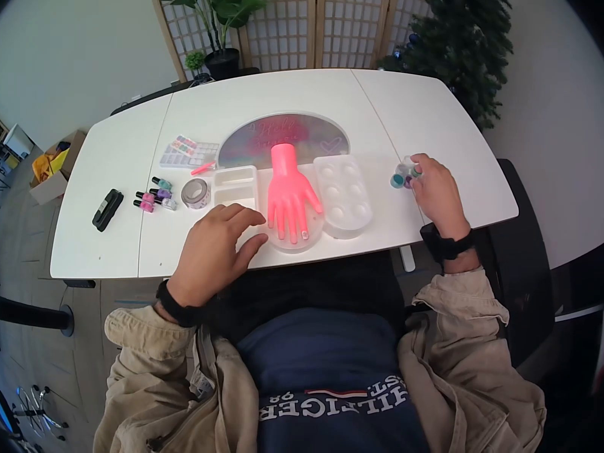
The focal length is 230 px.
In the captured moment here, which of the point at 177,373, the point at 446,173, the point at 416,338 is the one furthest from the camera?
the point at 416,338

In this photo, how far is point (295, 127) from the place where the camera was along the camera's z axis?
35.9 centimetres

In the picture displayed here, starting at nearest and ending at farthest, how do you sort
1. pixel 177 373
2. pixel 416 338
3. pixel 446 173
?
1. pixel 177 373
2. pixel 446 173
3. pixel 416 338

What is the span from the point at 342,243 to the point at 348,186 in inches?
4.15

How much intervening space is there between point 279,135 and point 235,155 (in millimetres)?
92

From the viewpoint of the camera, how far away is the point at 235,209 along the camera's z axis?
0.985ft

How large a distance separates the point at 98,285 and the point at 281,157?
1548mm

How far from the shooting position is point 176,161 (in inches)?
18.94

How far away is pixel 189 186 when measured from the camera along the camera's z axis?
434 mm

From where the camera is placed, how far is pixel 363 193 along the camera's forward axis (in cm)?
41.7

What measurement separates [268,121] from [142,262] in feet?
1.24

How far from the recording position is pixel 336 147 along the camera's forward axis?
41.6cm

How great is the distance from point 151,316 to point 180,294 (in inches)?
2.28

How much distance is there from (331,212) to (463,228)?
231mm

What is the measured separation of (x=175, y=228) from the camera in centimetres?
42.7

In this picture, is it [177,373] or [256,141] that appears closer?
[177,373]

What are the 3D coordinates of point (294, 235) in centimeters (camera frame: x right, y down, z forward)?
(-1.2, 1.4, 36.2)

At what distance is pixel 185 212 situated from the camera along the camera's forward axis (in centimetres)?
43.7

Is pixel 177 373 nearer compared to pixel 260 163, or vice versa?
pixel 177 373

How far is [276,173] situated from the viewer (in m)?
0.39

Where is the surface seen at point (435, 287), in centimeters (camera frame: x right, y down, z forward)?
(23.5, 10.7, 34.7)

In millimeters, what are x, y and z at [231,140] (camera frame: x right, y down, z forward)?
(-117, -144, 358)
